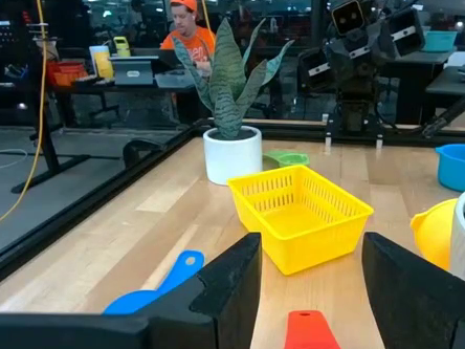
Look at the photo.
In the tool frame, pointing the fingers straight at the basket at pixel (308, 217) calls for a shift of 2.7 centimeters to the right and 13.7 centimeters down.
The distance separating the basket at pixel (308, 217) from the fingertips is 34.2 centimeters.
